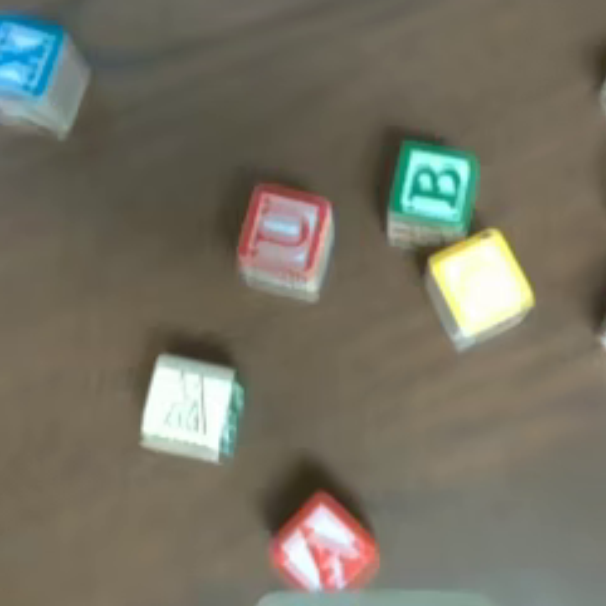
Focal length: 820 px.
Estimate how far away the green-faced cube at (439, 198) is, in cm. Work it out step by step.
Actual size ~ 3.1 cm
Endpoints: (393, 191), (473, 204)
Size in the image = sqrt((473 - 393)**2 + (204 - 191)**2) = 81 px
Depth = focal length * actual size / size in the image = 820 * 3.1 / 81 = 31.4 cm
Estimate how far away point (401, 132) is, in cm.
34.6
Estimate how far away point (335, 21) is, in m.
0.351
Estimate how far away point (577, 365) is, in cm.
33.4
